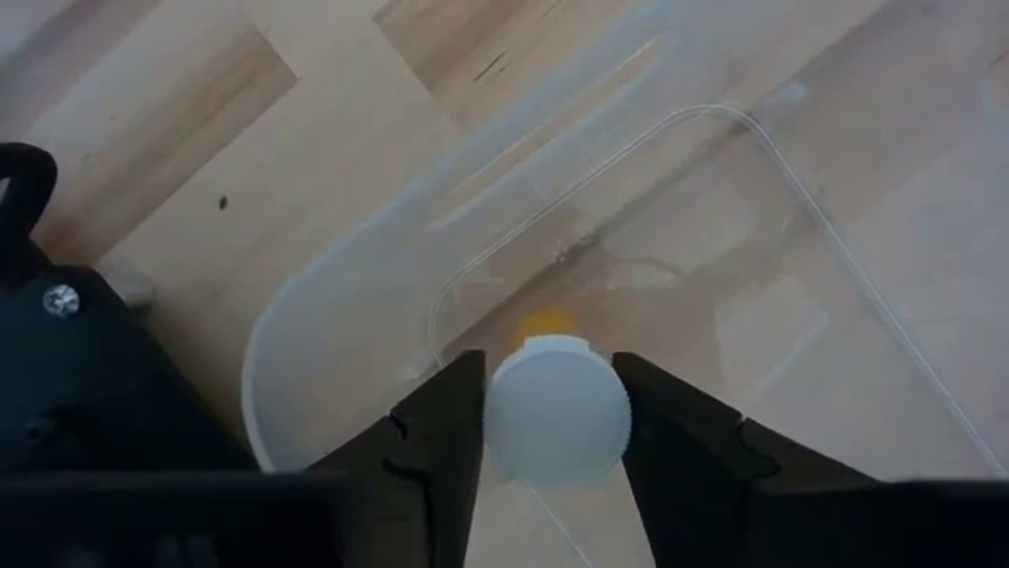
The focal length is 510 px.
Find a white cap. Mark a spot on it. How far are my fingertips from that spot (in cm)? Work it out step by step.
Where the fingertips would meet: at (554, 379), depth ≈ 11.0 cm
White cap: at (558, 404), depth ≈ 9.0 cm
Ahead = object depth - fingertip depth = 9.0 - 11.0 = -2.0 cm
Right of the fingertips ≈ -0.1 cm
Down from the fingertips ≈ 0.1 cm
Straight-line distance = sqrt(ahead^2 + right^2 + down^2) = sqrt((-2.0)^2 + (-0.1)^2 + 0.1^2) = 2.0 cm
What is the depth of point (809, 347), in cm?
15.9
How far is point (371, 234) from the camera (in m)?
0.161
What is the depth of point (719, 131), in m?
0.154
